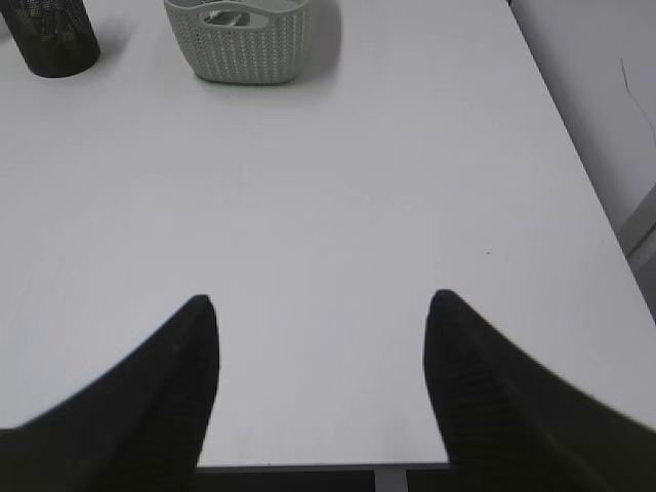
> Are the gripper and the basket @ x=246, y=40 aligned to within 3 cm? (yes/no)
no
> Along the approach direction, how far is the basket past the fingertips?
About 41.0 cm along the axis.
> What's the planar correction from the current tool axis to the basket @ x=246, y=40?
Move 6.7 cm left and 3.7 cm up.
